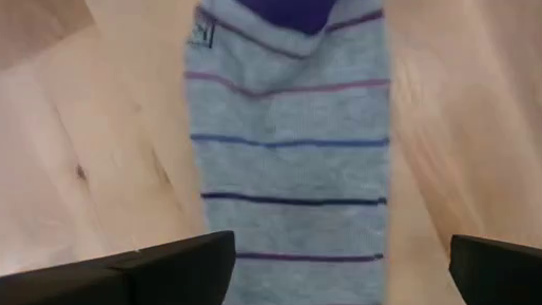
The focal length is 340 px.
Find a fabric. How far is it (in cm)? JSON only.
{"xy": [287, 88], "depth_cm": 12.9}
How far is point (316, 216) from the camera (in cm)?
13.5
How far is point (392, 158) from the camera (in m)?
0.13
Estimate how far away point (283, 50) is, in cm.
12.6
